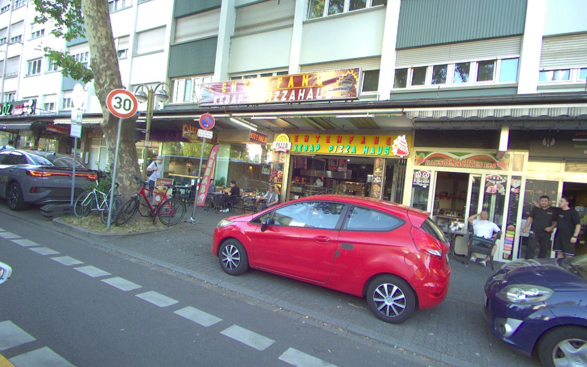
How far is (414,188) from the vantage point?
30.0ft

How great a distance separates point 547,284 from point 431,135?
6540 millimetres

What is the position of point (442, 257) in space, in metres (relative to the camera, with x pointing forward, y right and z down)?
(3.71, 1.82, 0.78)

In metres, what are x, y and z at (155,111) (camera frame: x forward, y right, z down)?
(12.24, -5.65, -3.15)

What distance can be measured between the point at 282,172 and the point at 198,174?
10.3 metres

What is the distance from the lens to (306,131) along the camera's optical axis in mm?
10939

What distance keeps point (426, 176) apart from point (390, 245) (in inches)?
231

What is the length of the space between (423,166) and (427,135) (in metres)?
0.90

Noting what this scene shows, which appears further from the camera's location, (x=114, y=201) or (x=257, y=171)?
(x=257, y=171)

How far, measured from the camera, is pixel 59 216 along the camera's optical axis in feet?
24.4

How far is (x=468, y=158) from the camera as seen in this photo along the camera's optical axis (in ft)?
27.4

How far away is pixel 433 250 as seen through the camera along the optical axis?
368cm

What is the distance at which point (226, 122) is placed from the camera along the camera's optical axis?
11570 mm

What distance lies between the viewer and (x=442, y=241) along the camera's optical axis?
3.76m

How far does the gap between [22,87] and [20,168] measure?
2248 centimetres

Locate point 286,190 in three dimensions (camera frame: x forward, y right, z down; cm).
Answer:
(1127, -32, -6)

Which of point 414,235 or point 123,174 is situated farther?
point 123,174

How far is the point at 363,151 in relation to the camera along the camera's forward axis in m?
9.78

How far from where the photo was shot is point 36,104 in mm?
22497

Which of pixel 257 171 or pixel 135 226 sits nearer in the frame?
pixel 135 226

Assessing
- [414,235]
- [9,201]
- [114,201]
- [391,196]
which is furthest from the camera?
[391,196]

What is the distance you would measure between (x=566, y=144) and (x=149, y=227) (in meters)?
10.3

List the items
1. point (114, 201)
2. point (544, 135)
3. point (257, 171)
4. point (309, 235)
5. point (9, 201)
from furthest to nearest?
point (257, 171) → point (9, 201) → point (544, 135) → point (114, 201) → point (309, 235)
